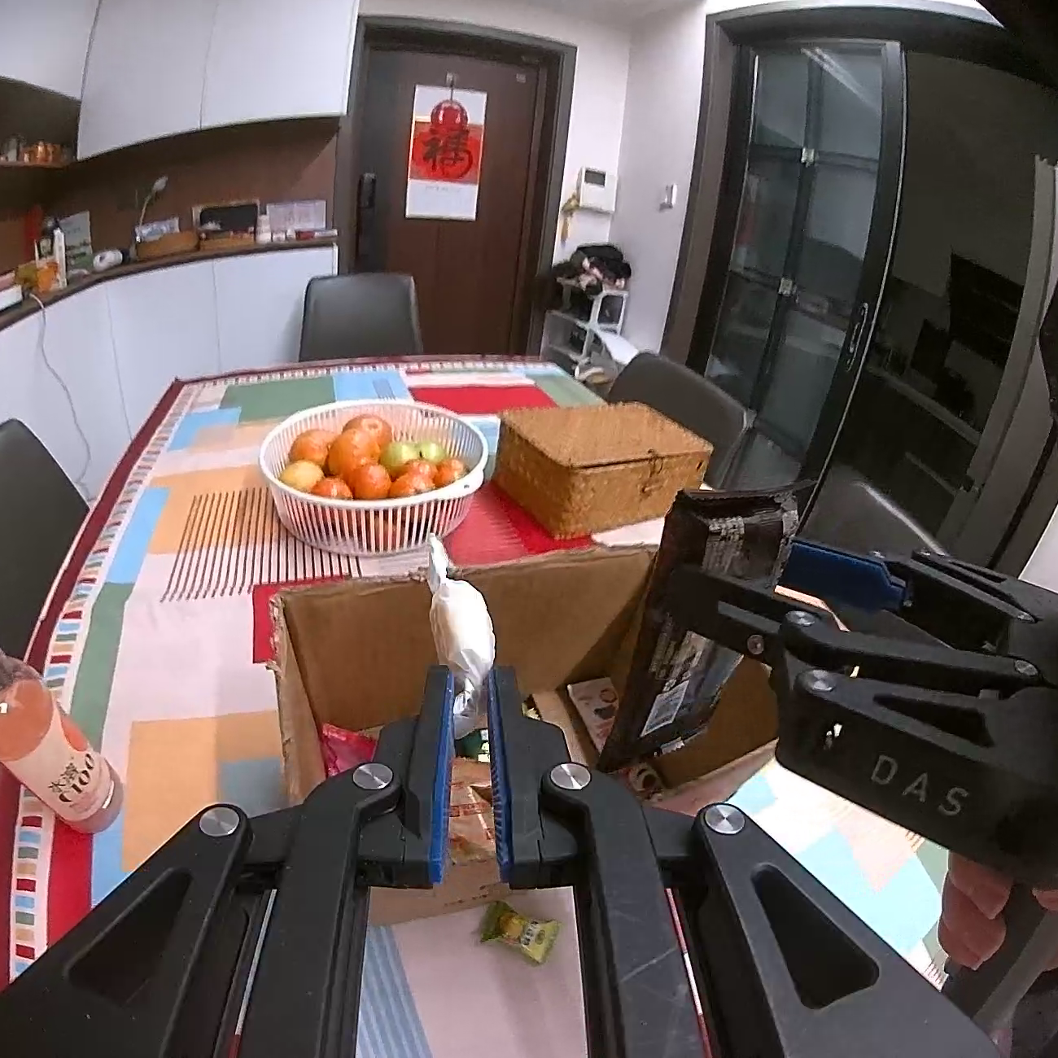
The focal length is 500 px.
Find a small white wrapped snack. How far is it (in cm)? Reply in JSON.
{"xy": [464, 631], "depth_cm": 12.4}
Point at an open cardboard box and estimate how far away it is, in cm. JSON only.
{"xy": [362, 644], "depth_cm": 27.0}
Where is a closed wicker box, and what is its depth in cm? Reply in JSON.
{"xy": [602, 465], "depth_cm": 51.3}
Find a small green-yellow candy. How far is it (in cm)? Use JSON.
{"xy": [521, 930], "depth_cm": 22.6}
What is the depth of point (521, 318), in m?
2.248
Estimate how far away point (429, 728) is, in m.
0.091
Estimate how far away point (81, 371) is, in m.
1.160
